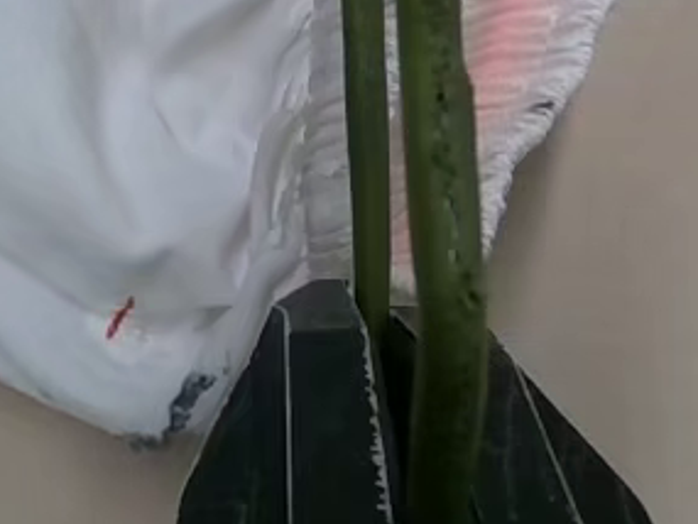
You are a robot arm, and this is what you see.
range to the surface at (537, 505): 6.4 cm
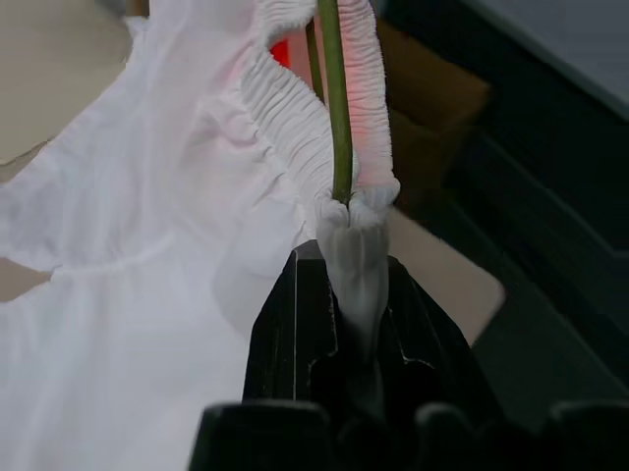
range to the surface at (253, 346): 6.2 cm
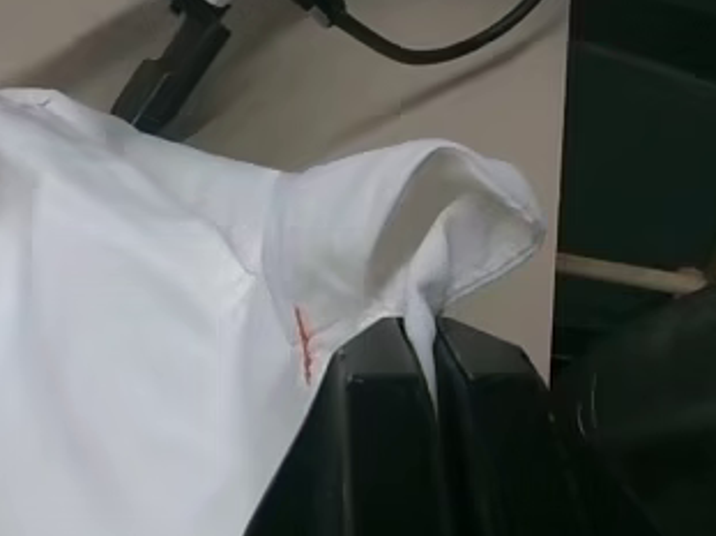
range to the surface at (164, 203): 18.1 cm
